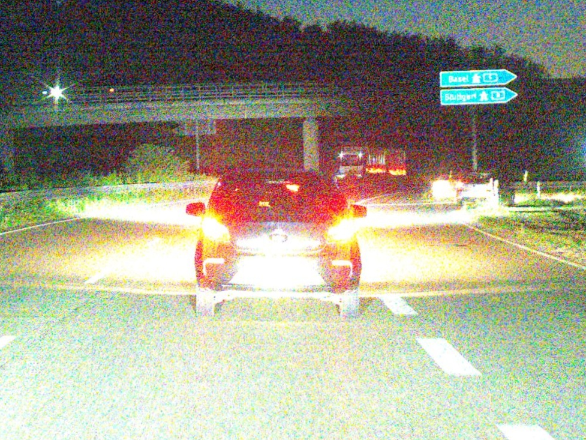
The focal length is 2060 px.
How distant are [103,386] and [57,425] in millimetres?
2087

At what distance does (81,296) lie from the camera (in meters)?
23.2

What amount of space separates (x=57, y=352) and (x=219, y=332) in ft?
8.15

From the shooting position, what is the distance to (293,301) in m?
18.9

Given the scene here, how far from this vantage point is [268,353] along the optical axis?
54.7 ft

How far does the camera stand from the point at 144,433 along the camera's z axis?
458 inches

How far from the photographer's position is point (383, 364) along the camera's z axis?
52.6ft

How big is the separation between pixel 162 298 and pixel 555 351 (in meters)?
7.06

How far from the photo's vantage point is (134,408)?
505 inches

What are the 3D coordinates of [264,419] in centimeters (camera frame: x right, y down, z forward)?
(-17, 121, 1256)

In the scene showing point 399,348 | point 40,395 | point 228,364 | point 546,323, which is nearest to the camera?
point 40,395

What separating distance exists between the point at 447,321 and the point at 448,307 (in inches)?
77.4

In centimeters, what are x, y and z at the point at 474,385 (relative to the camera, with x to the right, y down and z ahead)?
(127, 115, 1450)

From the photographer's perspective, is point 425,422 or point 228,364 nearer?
point 425,422

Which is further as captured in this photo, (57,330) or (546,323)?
(546,323)

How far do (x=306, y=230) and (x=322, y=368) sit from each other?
137 inches

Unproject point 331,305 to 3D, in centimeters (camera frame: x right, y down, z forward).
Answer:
(36, 79, 1904)

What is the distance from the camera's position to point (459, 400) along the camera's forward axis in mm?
13683

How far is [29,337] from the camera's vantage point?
17761 mm

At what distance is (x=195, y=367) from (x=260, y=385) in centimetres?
124

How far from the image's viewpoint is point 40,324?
1922cm

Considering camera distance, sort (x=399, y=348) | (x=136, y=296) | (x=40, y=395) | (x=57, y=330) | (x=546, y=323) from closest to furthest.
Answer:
(x=40, y=395) < (x=399, y=348) < (x=57, y=330) < (x=546, y=323) < (x=136, y=296)

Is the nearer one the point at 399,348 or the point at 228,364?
the point at 228,364
